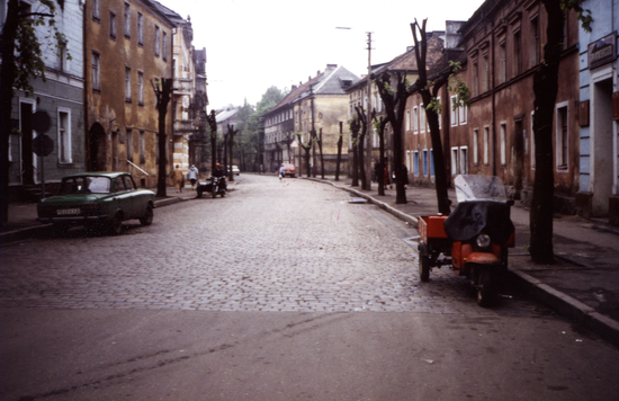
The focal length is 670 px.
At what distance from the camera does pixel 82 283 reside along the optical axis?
28.9 feet

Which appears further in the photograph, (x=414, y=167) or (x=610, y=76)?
(x=414, y=167)

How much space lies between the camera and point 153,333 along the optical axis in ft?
19.8

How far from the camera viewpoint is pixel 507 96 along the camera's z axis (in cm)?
2632

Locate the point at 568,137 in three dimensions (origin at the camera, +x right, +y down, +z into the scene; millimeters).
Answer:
(7366, -1773, 18919)

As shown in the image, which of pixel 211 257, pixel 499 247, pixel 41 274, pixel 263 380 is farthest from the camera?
pixel 211 257

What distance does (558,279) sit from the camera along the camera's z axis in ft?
27.1

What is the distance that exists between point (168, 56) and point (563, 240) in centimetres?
3542

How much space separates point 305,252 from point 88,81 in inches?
801

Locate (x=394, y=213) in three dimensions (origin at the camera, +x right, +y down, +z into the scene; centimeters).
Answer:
(273, 42, 2146)

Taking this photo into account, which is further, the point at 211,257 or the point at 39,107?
the point at 39,107

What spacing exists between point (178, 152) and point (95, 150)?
771 inches

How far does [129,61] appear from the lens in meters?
35.6

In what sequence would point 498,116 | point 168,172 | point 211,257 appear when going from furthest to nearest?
point 168,172 → point 498,116 → point 211,257

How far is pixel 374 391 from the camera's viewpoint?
4344mm

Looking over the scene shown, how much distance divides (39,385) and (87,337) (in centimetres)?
141

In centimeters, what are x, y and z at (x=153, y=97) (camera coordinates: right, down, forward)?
(-931, -616, 4020)

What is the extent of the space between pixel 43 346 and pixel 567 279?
19.7 ft

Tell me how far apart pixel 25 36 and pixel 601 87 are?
12.4 meters

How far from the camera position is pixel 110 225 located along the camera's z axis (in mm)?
14937

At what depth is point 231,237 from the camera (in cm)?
1459

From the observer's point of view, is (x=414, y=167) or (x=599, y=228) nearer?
(x=599, y=228)

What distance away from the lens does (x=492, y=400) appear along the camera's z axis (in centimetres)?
420
